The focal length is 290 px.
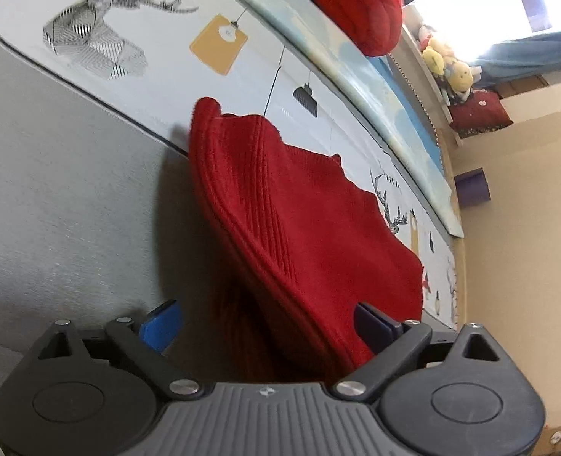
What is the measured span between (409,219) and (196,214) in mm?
600

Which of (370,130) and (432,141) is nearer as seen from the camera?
(370,130)

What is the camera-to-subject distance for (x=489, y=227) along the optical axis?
131.7 cm

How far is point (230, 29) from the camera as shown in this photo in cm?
33.6

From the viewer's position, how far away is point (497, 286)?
3.774ft

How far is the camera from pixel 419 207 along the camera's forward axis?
2.531ft

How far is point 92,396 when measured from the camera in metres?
0.049

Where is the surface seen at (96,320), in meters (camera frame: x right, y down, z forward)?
(-0.130, 0.065, 0.163)

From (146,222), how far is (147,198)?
0.020 m

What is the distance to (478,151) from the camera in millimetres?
1386

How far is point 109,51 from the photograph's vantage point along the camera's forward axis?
202 mm

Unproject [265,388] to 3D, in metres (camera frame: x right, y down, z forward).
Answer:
(-0.003, 0.038, 0.060)

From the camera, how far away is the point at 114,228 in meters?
0.190

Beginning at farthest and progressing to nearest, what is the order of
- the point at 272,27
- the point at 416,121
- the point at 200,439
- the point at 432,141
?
the point at 432,141, the point at 416,121, the point at 272,27, the point at 200,439

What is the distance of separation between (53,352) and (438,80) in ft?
5.567

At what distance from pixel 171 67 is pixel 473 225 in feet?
5.578

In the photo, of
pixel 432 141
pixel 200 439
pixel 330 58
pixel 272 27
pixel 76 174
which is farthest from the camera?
pixel 432 141

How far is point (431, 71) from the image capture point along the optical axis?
113.7 centimetres

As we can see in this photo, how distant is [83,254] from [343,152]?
436 millimetres

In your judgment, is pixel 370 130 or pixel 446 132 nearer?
pixel 370 130

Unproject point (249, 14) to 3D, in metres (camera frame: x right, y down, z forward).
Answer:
(-0.048, -0.365, 0.382)

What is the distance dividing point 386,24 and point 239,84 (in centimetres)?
55.9

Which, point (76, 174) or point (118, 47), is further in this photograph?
point (118, 47)
